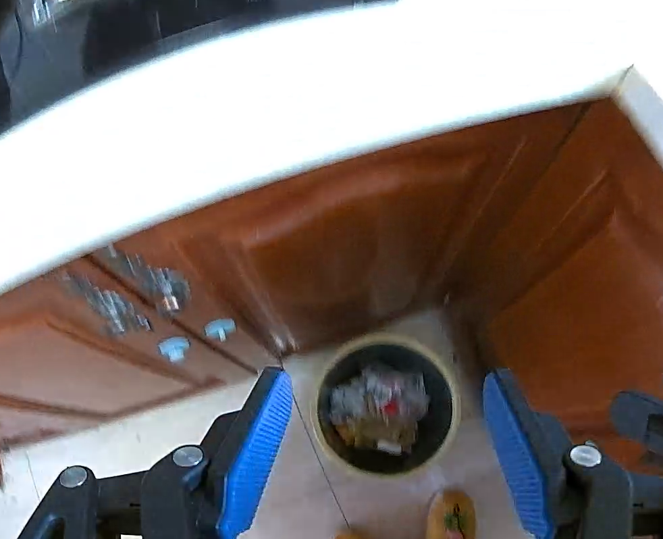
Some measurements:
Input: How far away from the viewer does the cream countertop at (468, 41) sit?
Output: ~0.24m.
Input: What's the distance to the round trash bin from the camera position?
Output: ~0.79m.
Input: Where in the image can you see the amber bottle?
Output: I don't see an amber bottle.
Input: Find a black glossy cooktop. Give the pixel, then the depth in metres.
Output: (121, 32), 0.24m
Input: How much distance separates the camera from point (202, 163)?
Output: ~0.20m.
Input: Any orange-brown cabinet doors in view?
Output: Yes.
